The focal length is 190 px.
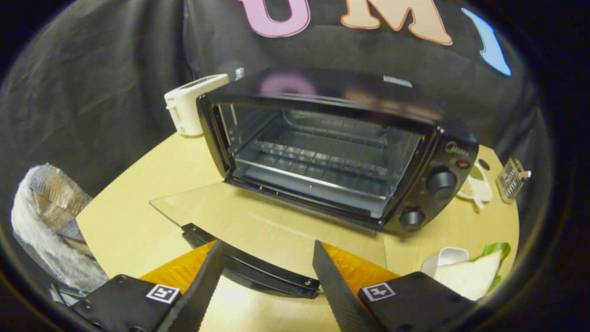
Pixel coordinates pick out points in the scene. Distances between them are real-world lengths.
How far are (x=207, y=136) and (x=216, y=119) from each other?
1.49 inches

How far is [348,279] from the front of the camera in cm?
8.6

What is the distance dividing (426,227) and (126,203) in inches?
24.99

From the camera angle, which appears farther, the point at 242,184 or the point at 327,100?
the point at 242,184

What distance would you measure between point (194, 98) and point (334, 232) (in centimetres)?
50.9

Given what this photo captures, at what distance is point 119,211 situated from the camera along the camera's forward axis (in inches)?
11.95

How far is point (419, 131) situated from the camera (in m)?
0.14

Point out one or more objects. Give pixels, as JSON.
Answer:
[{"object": "black toaster oven", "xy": [438, 153]}, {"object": "small white dish", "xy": [477, 189]}, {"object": "little wire holder", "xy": [513, 179]}, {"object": "sandwich", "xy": [471, 274]}, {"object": "white cup", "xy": [445, 259]}, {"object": "wire rack", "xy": [315, 159]}]

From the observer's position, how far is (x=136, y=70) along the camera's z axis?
488mm

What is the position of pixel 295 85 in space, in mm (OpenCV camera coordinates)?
(3, -113, 218)

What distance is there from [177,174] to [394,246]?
1.560 feet

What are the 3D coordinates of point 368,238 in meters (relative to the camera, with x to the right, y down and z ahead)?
(0.116, 0.127, 0.265)

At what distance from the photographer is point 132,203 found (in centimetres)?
32.4

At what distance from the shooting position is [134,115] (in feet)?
1.89

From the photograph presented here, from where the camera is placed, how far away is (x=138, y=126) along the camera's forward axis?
2.001ft

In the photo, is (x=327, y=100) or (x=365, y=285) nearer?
(x=365, y=285)

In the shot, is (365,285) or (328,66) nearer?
(365,285)

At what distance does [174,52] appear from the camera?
589mm
